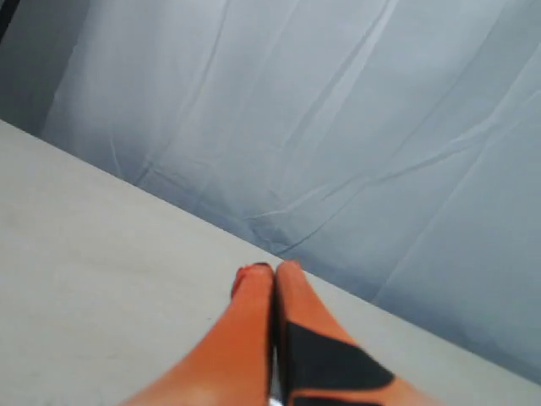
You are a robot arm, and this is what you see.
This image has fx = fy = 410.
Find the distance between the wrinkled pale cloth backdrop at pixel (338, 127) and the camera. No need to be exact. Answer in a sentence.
The distance between the lens and the wrinkled pale cloth backdrop at pixel (338, 127) is 70 cm.
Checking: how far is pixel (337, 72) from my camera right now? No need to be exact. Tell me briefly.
In camera coordinates, pixel (337, 72) has a depth of 68 cm.
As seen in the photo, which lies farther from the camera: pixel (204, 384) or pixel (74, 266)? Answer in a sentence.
Given pixel (204, 384) and pixel (74, 266), the farther one from the lens is pixel (74, 266).
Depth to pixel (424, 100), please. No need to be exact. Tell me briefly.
From the lens, pixel (424, 100) is about 69 cm away.
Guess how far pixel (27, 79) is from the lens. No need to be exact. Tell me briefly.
In camera coordinates, pixel (27, 79) has a depth of 69 cm.
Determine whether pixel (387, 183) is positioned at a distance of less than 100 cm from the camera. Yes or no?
yes
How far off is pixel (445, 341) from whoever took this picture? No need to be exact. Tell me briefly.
The distance from the camera to pixel (445, 341) is 78 cm.
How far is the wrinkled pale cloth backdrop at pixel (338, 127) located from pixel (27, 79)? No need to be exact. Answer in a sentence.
Measured in 3D, the distance from the wrinkled pale cloth backdrop at pixel (338, 127) to pixel (27, 79) is 52 cm.
